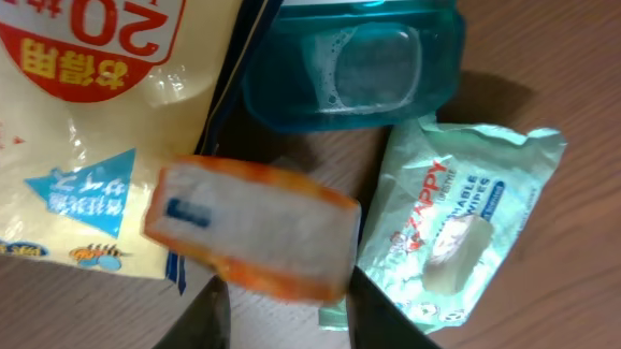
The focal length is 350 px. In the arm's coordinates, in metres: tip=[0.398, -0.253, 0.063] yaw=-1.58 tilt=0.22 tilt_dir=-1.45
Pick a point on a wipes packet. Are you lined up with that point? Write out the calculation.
Wipes packet: pixel (90, 67)
Going straight down, the gripper lands at: (243, 189)
Offset right in the picture: about -0.041 m
Offset up in the picture: about 0.060 m
Picture right, in the arm's axes = (cos(yaw), sin(yaw)) = (cos(-1.58), sin(-1.58)) = (-0.009, -1.000)
Picture up, in the arm's axes = (-sin(yaw), cos(yaw)) = (1.000, -0.009)
Move = offset right * picture right + offset up * picture up = -0.041 * (-0.009, -1.000) + 0.060 * (1.000, -0.009) = (0.060, 0.040) m
Goal = tip + move = (0.398, -0.253) + (0.060, 0.040) = (0.458, -0.213) m
Length of the move = sqrt(0.060^2 + 0.040^2) = 0.072 m
Lined up (within 0.02 m)? 0.072 >= 0.02, so no
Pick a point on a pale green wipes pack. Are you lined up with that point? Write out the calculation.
Pale green wipes pack: pixel (465, 173)
Going straight down, the gripper lands at: (243, 189)
Offset right in the picture: about 0.088 m
Offset up in the picture: about 0.014 m
Picture right, in the arm's axes = (cos(yaw), sin(yaw)) = (cos(-1.58), sin(-1.58)) = (-0.009, -1.000)
Picture up, in the arm's axes = (-sin(yaw), cos(yaw)) = (1.000, -0.009)
Move = offset right * picture right + offset up * picture up = 0.088 * (-0.009, -1.000) + 0.014 * (1.000, -0.009) = (0.013, -0.088) m
Goal = tip + move = (0.398, -0.253) + (0.013, -0.088) = (0.411, -0.341) m
Length of the move = sqrt(0.013^2 + (-0.088)^2) = 0.089 m
Lined up (within 0.02 m)? 0.089 >= 0.02, so no
